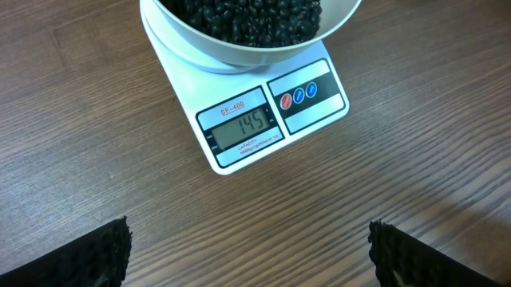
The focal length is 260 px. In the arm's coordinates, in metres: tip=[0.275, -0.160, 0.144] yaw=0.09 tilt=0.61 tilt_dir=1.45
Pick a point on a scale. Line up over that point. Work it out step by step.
Scale: at (320, 108)
Where the gripper would land: (231, 201)
Gap right in the image ≈ 0.085 m
Gap up in the image ≈ 0.091 m
Image right, in the arm's axes = (cos(yaw), sin(yaw)) = (cos(0.09), sin(0.09)) = (0.996, 0.090)
Image up, in the arm's axes = (-sin(yaw), cos(yaw)) = (-0.090, 0.996)
Move = gap right × image right + gap up × image up = 0.085 × (0.996, 0.090) + 0.091 × (-0.090, 0.996) = (0.076, 0.098) m
New position = tip + move = (0.275, -0.160) + (0.076, 0.098) = (0.351, -0.062) m
Length of the move = √(0.076² + 0.098²) = 0.124 m
Lined up already (within 0.02 m)? 0.124 ≥ 0.02, so no
